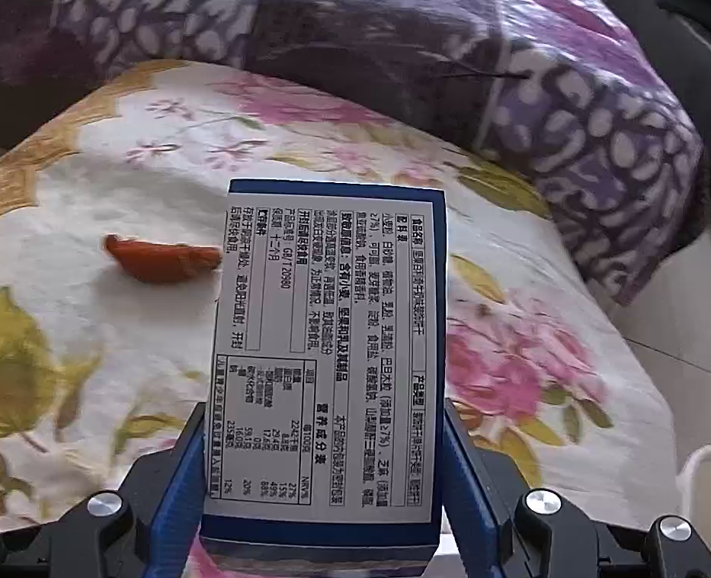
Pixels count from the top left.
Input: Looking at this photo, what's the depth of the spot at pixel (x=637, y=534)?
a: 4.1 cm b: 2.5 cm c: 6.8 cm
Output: c
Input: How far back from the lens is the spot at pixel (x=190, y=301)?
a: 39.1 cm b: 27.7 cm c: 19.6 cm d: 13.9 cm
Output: b
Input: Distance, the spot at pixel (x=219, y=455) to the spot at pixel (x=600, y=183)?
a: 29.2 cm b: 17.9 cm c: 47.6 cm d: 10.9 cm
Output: c
